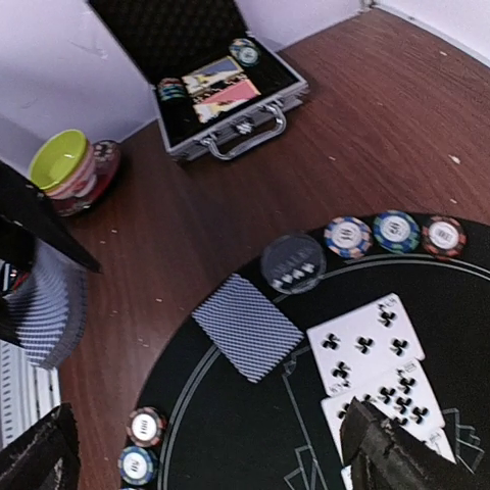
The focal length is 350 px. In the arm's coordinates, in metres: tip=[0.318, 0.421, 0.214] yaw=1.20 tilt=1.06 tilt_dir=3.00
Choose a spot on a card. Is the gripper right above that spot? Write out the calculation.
Card: pixel (363, 342)
Spot straight below the gripper: (308, 437)
Offset right in the image ≈ 0.055 m
Offset up in the image ≈ 0.070 m
Image right, in the arm's axes = (cos(yaw), sin(yaw)) = (cos(1.20), sin(1.20)) = (0.362, 0.932)
Image up, in the arm's axes = (-sin(yaw), cos(yaw)) = (-0.932, 0.362)
Move = offset right × image right + offset up × image up = 0.055 × (0.362, 0.932) + 0.070 × (-0.932, 0.362) = (-0.045, 0.077) m
New position = tip + move = (0.318, 0.421) + (-0.045, 0.077) = (0.273, 0.498) m
Length of the move = √((-0.045)² + 0.077²) = 0.089 m
Lined up (within 0.02 m)? 0.089 ≥ 0.02, so no
